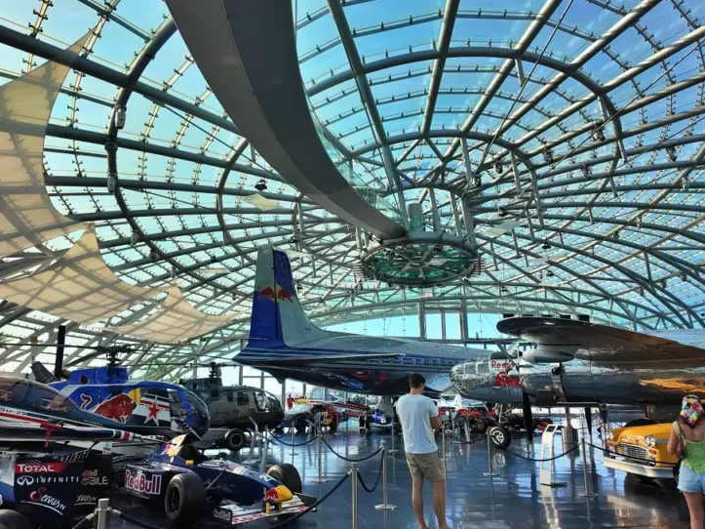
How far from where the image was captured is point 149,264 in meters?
37.3

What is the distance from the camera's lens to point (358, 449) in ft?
69.1

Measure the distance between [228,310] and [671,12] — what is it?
143ft

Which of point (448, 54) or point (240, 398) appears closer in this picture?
point (448, 54)

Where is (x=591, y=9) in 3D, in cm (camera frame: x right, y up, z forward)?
(805, 863, 1746)

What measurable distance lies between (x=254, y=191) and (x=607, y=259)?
35226 mm

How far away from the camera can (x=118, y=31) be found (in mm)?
15747

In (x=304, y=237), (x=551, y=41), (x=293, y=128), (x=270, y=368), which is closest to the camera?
(x=293, y=128)

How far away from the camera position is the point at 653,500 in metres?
10.3

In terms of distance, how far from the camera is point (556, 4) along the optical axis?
16.8 meters

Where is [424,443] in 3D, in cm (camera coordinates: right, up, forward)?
(105, -263, 748)

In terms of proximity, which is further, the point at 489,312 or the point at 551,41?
the point at 489,312

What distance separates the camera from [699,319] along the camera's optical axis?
5628 centimetres

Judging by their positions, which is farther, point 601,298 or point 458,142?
point 601,298

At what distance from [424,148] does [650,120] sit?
10409mm

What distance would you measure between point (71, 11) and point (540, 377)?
19.1m

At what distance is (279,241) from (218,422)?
60.5 ft

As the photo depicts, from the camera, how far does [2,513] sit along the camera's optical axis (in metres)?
5.57

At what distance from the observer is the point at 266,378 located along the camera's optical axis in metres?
64.9

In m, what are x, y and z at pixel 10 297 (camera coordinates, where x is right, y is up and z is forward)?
(-15.36, -1.46, 21.87)

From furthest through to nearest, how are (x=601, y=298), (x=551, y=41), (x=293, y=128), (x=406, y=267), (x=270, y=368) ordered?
(x=601, y=298) > (x=406, y=267) > (x=270, y=368) > (x=551, y=41) > (x=293, y=128)

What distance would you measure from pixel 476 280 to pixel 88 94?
148 feet

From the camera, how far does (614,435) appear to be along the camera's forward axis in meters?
11.8
